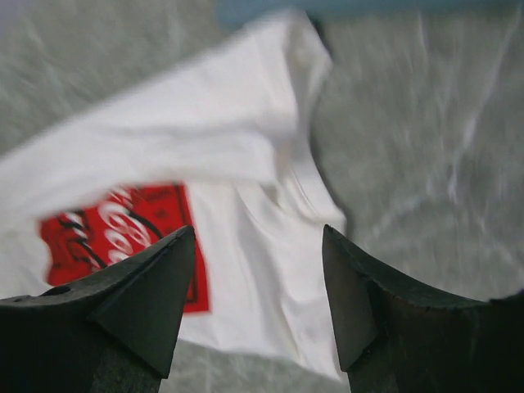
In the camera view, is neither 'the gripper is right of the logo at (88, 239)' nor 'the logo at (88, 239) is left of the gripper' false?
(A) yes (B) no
(A)

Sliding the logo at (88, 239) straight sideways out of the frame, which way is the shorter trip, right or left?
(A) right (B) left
(B)

